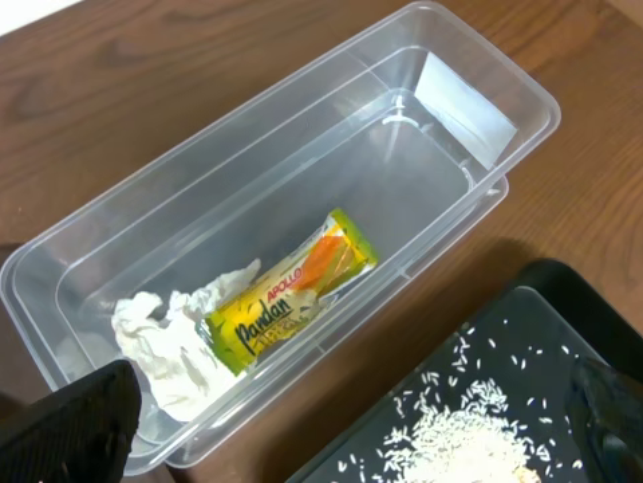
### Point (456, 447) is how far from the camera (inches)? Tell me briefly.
The camera is separated from point (456, 447) by 11.1 inches.

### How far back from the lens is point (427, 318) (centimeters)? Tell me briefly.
The camera is separated from point (427, 318) by 32.1 centimeters.

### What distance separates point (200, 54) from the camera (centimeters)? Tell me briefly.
From where the picture was taken, point (200, 54) is about 41.4 centimeters away.

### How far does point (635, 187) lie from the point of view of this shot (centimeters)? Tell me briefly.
The camera sees point (635, 187) at a depth of 36.6 centimeters.

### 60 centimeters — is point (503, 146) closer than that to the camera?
yes

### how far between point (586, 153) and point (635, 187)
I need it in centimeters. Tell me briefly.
From point (586, 153) to point (635, 187) it is 5.1 centimeters.

